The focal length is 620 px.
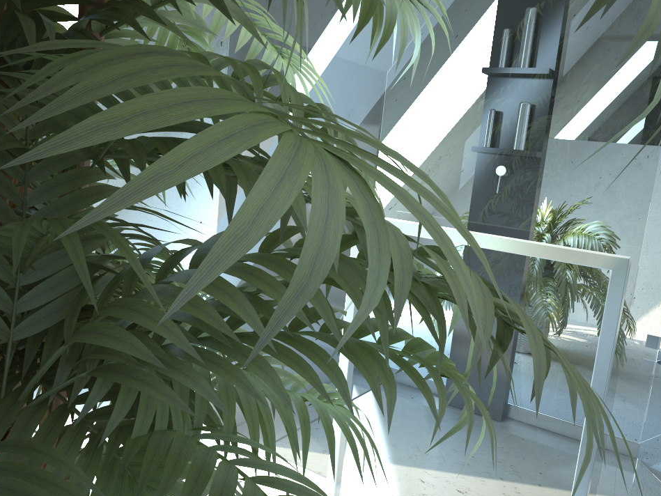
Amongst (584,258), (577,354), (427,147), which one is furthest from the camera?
(427,147)

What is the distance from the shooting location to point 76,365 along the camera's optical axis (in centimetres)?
45

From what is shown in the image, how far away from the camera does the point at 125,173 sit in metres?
0.48

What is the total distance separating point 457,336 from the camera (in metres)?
1.55

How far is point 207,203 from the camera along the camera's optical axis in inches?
78.4

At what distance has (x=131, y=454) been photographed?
411 millimetres

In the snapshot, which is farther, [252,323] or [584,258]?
[584,258]

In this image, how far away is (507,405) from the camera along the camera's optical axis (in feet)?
4.91

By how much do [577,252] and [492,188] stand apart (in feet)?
0.94

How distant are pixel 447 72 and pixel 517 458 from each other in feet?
3.12

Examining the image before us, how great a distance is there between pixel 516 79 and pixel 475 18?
0.59ft

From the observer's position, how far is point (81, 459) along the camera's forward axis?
16.7 inches

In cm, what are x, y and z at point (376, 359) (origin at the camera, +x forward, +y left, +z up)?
(46, -3, -8)

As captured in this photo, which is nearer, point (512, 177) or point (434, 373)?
point (434, 373)

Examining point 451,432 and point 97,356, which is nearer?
point 97,356

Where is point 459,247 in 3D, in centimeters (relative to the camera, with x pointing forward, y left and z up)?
(153, -32, 0)

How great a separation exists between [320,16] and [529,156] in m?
0.70

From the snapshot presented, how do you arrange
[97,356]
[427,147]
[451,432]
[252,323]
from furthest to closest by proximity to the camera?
1. [427,147]
2. [451,432]
3. [97,356]
4. [252,323]

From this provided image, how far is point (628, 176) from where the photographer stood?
1.31m

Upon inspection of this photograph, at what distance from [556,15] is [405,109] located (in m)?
0.40

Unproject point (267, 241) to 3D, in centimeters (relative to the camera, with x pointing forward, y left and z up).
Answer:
(46, 5, 0)

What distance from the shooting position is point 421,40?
1543 millimetres

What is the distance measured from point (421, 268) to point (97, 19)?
12.9 inches
